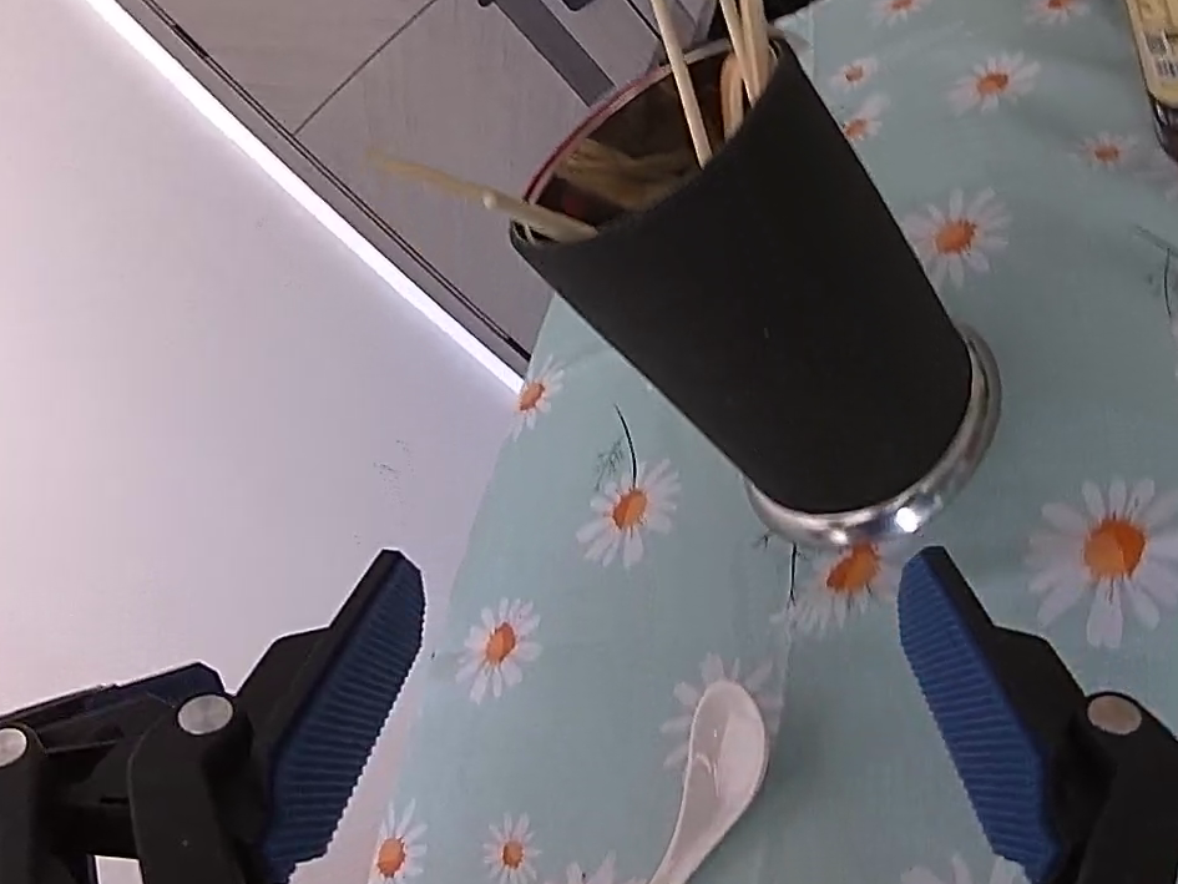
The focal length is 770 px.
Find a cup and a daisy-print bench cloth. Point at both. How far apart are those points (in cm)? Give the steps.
Cup: pixel (772, 297), depth ~ 21.6 cm
Daisy-print bench cloth: pixel (1159, 510), depth ~ 21.1 cm
Difference across the image ~ 15.0 cm
Depth difference = 21.6 - 21.1 = 0.5 cm
Total distance = sqrt(difference across the image**2 + depth difference**2) = sqrt(15.0**2 + 0.5**2) = 15.0 cm
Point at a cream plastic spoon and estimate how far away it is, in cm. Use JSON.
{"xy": [729, 736], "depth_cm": 24.0}
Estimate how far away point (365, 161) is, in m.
1.523
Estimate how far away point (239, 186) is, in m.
1.481
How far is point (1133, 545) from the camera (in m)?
0.211
